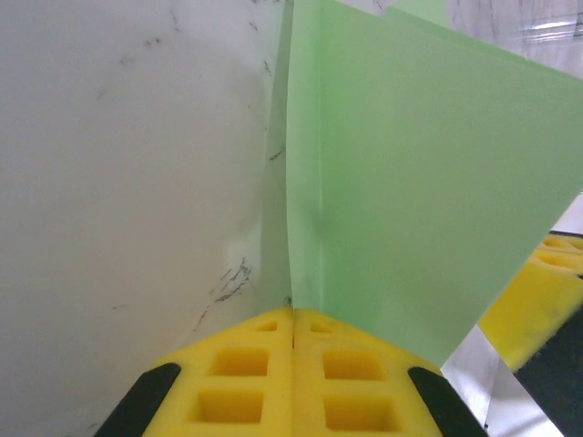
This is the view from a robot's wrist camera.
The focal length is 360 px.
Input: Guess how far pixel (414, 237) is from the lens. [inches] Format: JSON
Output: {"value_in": 3.9}
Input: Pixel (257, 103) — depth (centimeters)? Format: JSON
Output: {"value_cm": 9.1}
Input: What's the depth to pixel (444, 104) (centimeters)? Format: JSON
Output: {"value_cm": 8.9}
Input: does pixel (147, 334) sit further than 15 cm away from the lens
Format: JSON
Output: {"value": false}
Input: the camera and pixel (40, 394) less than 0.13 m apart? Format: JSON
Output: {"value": true}
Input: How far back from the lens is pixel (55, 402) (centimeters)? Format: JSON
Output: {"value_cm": 6.6}
